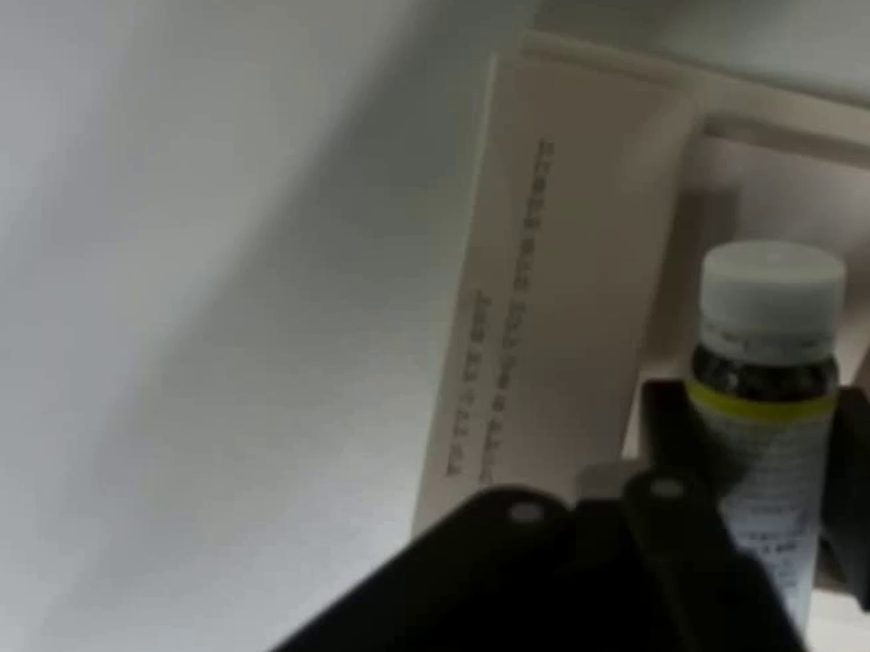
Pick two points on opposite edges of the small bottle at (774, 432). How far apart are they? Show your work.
Actual span ≈ 2.0 cm
Edges: (703, 423), (827, 439)
Span in pixels = √((827 − 703)² + (439 − 423)²) = 125 px
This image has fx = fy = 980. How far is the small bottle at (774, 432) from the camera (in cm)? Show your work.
Distance from the camera = focal length × actual span ÷ span in pixels = 980 × 2.0 ÷ 125 = 15.7 cm
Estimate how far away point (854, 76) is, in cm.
19.4
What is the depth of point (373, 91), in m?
0.189
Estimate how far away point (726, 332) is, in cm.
15.2
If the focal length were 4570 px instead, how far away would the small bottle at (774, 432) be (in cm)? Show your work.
Distance from the camera = focal length × actual span ÷ span in pixels = 4570 × 2.0 ÷ 125 = 73.1 cm
